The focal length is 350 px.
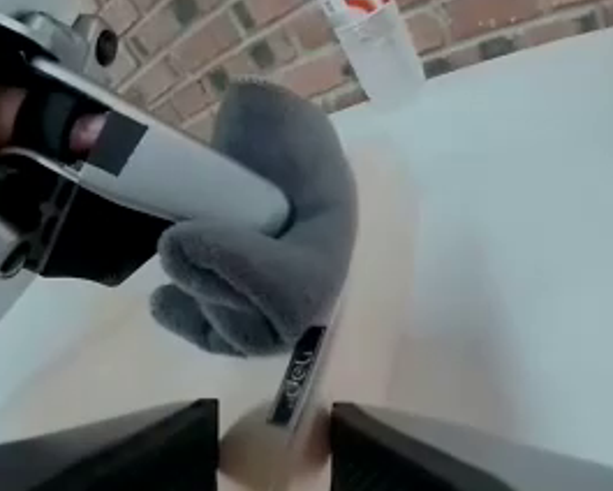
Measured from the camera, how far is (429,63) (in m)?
0.401

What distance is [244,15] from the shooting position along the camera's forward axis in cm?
41.2

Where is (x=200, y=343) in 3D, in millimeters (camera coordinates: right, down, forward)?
(-44, 42, 140)

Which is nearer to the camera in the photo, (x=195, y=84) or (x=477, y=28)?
(x=477, y=28)

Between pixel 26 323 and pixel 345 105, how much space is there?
0.663 metres

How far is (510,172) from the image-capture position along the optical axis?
0.225 meters

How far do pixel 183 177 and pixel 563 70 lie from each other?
353 millimetres

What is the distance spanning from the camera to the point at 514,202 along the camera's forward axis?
207 millimetres

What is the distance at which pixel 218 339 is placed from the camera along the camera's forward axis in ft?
0.456

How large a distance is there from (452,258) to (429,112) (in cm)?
19.9

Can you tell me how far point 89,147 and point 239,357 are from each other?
97 millimetres

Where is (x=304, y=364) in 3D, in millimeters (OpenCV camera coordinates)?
(0, 40, 114)

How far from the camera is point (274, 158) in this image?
5.49 inches

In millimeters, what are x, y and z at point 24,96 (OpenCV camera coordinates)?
(-97, -51, 93)

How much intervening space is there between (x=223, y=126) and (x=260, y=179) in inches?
1.31

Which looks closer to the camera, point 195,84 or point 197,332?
point 197,332

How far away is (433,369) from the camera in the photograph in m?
0.164

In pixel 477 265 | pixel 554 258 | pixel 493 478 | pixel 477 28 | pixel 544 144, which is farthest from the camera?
pixel 477 28

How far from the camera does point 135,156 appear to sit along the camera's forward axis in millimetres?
102

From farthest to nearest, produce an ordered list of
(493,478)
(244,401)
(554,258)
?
(554,258) → (244,401) → (493,478)

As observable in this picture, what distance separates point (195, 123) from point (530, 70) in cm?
49.8

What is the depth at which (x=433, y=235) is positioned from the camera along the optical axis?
22.5 cm

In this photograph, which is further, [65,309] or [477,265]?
[65,309]
